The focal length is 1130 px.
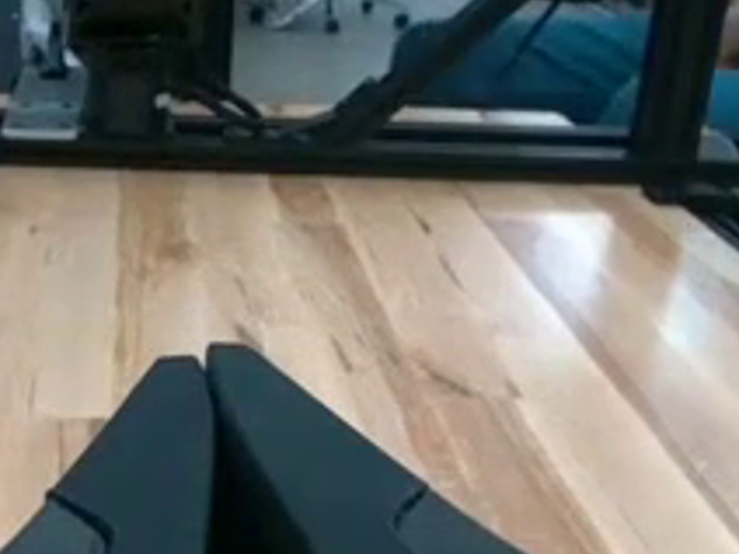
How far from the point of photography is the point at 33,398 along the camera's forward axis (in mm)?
453

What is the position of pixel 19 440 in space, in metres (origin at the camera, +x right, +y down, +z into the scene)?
(-0.135, 0.064, 0.424)

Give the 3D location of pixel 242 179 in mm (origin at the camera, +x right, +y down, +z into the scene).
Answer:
(-86, -65, 758)

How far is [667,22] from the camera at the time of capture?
2.850ft

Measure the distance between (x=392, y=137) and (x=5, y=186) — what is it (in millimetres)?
312

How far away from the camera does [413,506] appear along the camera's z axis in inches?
2.97

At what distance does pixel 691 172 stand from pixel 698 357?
1.138ft

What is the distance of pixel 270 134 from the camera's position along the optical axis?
2.671ft

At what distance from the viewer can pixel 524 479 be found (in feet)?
1.52

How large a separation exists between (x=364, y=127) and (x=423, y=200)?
0.10m

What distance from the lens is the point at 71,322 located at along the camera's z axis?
0.52 metres

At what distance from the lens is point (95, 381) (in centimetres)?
48.0

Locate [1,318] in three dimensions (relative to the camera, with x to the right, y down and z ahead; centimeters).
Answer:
(-17.3, 2.1, 51.6)

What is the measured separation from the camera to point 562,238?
73.2 centimetres

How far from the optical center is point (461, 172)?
0.84m
